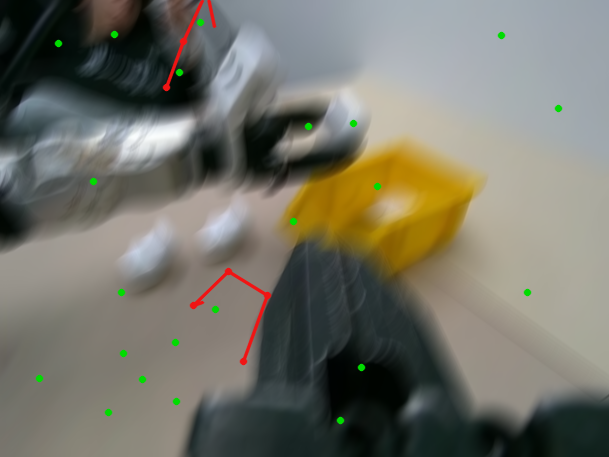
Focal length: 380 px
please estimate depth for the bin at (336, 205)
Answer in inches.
16.3 in.

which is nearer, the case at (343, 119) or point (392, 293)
Point (392, 293).

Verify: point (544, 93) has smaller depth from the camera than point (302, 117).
No.

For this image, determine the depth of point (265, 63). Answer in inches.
9.9 in.

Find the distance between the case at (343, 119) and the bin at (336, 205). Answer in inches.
4.4 in.

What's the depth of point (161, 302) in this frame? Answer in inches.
13.7 in.

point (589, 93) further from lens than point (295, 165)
Yes.

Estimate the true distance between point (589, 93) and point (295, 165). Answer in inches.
19.5 in.

